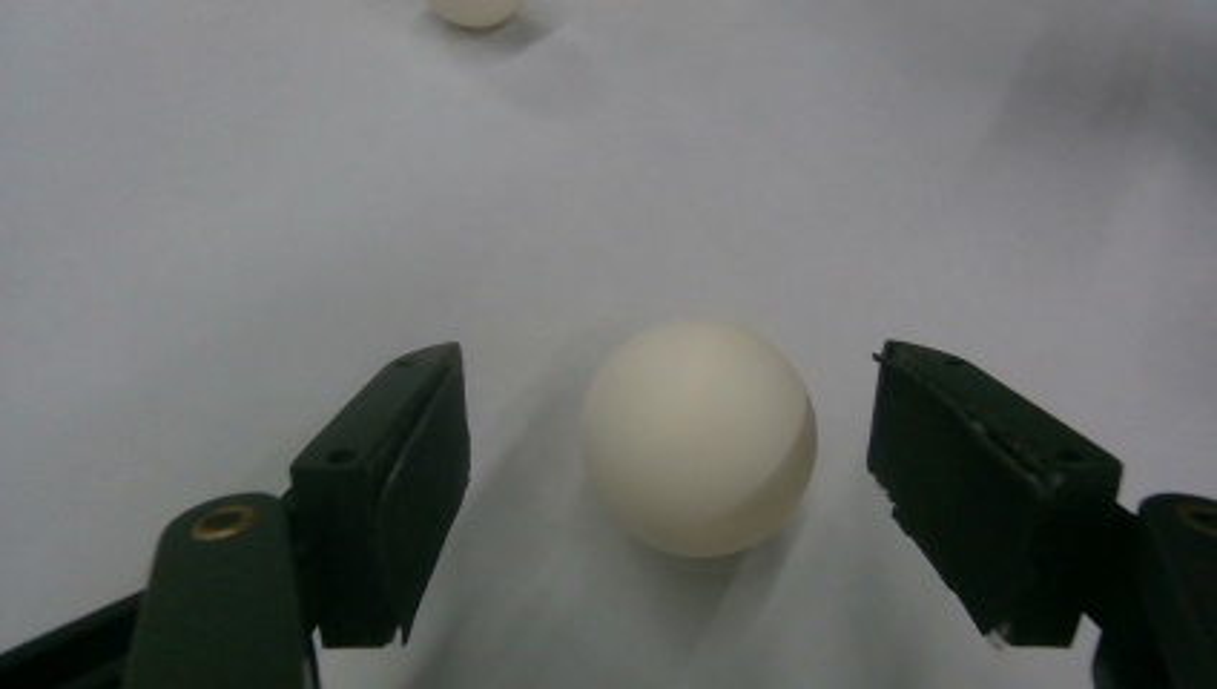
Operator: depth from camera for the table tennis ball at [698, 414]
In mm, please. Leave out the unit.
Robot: 93
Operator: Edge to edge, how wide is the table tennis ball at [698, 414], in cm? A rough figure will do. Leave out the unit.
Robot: 4
